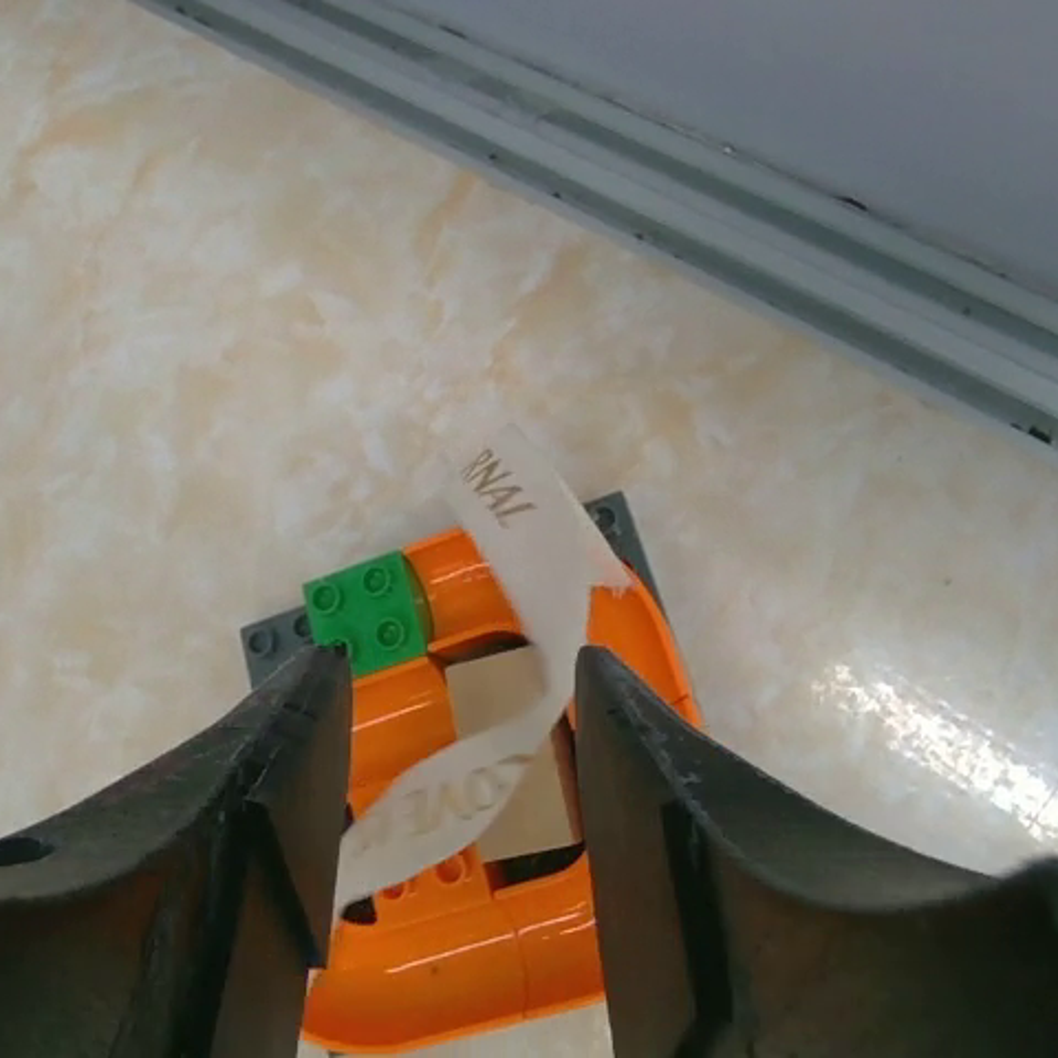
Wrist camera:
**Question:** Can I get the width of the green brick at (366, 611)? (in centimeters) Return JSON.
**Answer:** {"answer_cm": 3.5}

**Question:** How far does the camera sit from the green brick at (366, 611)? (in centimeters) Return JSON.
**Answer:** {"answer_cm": 27.0}

